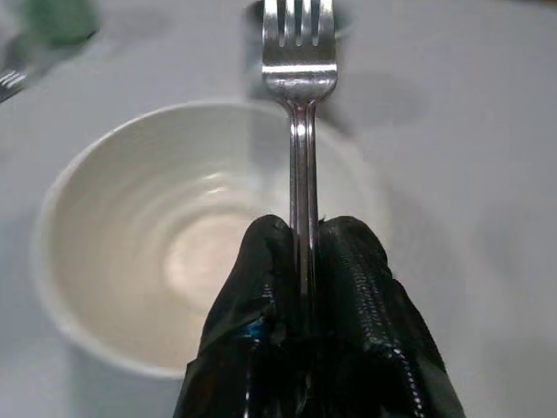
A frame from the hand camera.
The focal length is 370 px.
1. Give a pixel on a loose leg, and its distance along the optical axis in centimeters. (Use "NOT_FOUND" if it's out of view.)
NOT_FOUND
